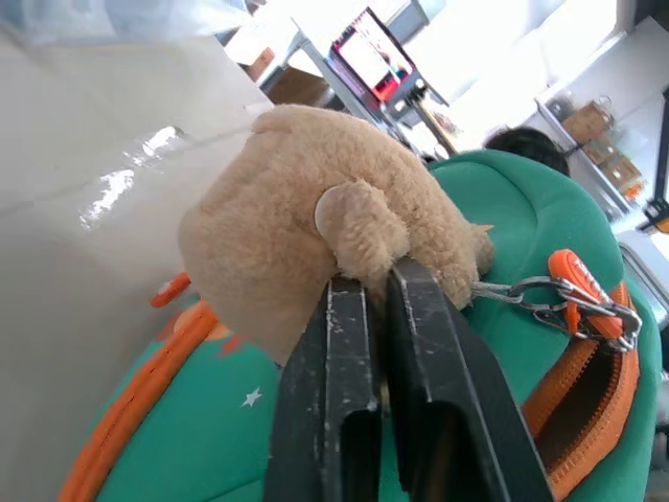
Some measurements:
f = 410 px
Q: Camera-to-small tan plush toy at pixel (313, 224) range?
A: 10 centimeters.
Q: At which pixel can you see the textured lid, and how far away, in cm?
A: The camera can't see the textured lid from here.
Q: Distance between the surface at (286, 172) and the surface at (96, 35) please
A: 39 centimeters.
